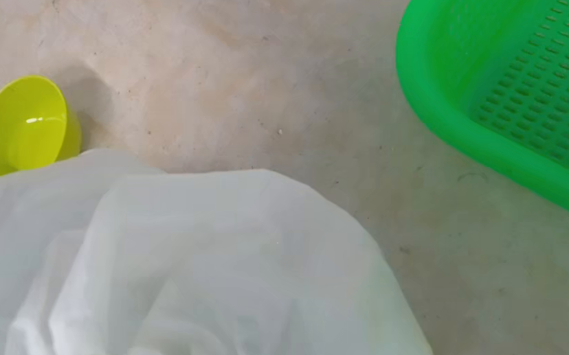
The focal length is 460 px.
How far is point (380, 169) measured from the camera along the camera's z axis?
1.145ft

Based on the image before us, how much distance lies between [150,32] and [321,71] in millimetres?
173

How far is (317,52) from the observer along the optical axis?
1.254 ft

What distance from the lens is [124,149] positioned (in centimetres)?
40.0

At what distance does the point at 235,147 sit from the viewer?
0.378 meters

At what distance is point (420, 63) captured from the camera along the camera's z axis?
0.866 feet

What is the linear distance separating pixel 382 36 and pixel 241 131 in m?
0.128

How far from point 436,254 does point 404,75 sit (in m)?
0.120

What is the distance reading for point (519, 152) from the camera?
24.9 cm

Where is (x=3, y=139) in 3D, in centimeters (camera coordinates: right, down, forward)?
(-27.7, -3.4, 40.7)

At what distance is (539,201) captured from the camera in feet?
1.059

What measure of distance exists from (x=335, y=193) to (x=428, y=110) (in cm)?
11.0

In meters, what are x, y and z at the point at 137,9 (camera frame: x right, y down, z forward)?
(-0.148, -0.157, 0.436)

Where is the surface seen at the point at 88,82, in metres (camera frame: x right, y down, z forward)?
(-0.197, -0.089, 0.429)

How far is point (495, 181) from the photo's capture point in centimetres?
33.0

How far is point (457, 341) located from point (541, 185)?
4.41 inches

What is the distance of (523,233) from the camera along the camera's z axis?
0.322m
